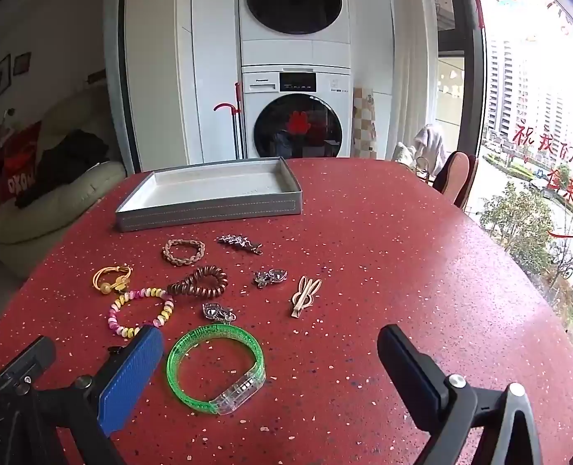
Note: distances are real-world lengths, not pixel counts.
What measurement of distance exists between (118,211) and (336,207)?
0.343 metres

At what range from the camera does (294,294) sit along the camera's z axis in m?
0.240

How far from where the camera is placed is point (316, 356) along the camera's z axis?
182mm

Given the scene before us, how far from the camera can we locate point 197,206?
34.7 cm

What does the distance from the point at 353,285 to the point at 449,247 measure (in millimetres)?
180

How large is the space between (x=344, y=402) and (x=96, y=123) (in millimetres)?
1758

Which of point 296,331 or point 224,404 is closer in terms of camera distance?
point 224,404

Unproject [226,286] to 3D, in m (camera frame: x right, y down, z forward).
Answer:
(-0.061, 0.054, 0.250)

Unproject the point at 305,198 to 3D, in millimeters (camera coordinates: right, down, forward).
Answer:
(33, -59, 434)

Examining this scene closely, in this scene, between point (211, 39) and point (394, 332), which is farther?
point (211, 39)

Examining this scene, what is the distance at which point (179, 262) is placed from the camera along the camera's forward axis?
275 mm

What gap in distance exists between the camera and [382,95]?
1.400m

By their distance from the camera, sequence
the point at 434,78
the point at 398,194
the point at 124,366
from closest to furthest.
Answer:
the point at 124,366, the point at 398,194, the point at 434,78

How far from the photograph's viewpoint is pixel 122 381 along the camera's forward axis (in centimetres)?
6.1

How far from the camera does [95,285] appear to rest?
0.227m

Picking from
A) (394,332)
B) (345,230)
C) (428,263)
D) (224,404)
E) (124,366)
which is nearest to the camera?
(124,366)

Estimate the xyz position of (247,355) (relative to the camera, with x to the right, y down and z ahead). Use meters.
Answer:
(-0.030, 0.097, 0.181)

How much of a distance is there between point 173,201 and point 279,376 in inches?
14.51

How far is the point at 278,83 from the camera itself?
1.198 meters

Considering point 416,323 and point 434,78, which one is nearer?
point 416,323

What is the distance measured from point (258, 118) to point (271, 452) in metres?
1.412

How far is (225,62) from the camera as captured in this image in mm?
1135

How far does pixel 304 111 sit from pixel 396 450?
4.696 ft
